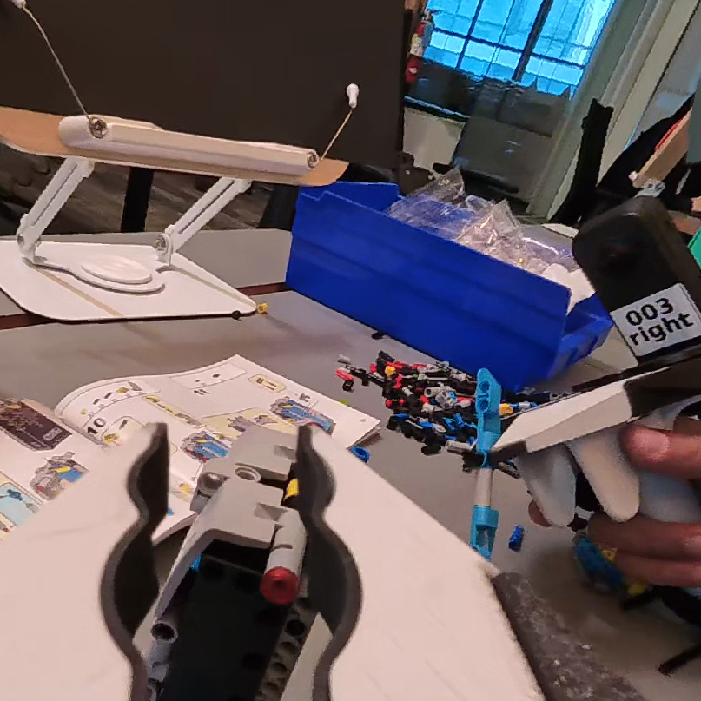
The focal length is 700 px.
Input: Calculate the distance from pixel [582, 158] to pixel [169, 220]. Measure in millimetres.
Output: Looks like 1867 millimetres.
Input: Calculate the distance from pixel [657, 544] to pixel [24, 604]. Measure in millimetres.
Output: Looks like 337 millimetres.
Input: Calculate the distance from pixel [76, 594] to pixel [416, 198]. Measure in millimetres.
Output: Looks like 738 millimetres.
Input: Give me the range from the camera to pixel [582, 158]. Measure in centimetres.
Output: About 353.6 centimetres from the camera.
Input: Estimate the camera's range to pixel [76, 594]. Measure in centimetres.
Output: Approximately 8.1 centimetres.
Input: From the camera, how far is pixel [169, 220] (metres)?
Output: Approximately 3.422 metres.
